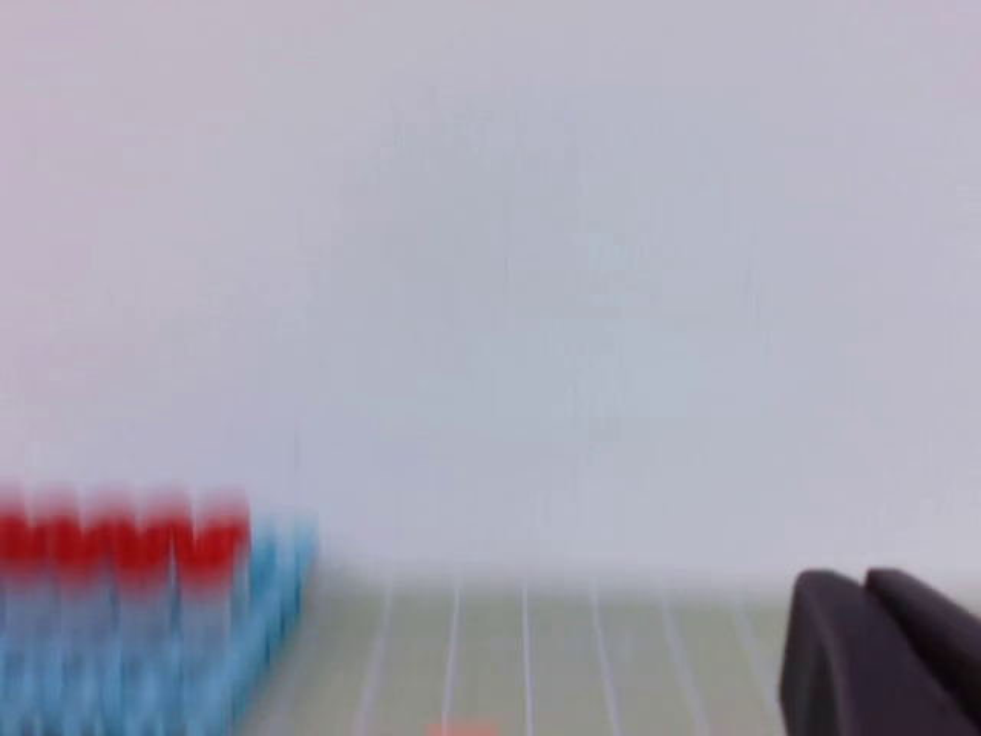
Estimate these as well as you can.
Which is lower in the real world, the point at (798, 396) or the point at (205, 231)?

point at (798, 396)

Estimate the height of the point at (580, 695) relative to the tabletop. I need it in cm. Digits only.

0.0

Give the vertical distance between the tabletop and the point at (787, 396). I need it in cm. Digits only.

11.3

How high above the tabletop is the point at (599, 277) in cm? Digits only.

19.6

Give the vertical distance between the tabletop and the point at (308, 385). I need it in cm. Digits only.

11.7

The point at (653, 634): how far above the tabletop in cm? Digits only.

0.0

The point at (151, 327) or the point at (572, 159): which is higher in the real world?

point at (572, 159)

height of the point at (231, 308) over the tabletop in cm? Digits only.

17.1

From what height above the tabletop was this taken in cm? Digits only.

34.0

